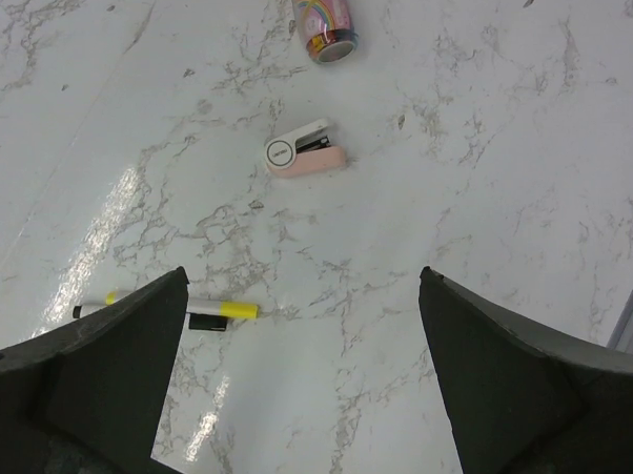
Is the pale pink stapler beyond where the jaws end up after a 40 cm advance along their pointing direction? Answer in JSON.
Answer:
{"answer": false}
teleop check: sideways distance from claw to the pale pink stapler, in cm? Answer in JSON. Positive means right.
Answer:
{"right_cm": -0.2}
